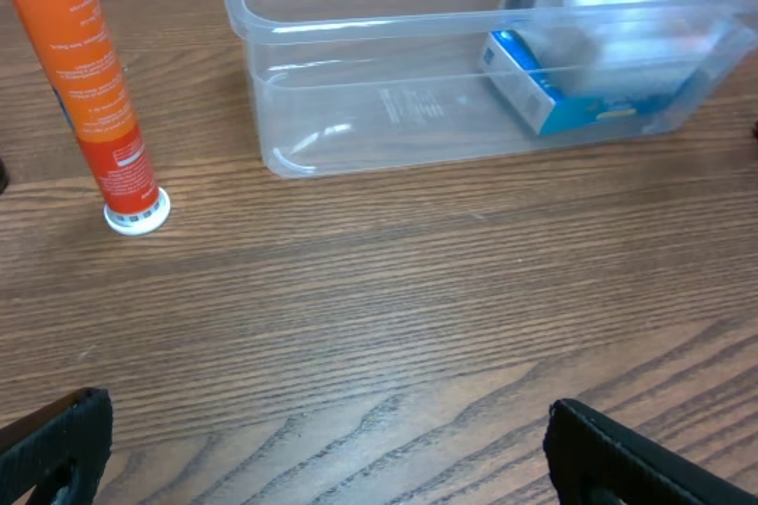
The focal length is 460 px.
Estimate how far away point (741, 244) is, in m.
0.261
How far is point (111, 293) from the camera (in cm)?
22.2
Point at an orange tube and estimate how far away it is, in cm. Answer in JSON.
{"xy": [65, 23], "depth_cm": 15.5}
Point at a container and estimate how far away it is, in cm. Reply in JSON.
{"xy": [399, 83], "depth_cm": 22.5}
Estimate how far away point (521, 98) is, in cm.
25.4
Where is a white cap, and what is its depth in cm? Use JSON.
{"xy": [139, 223], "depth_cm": 23.8}
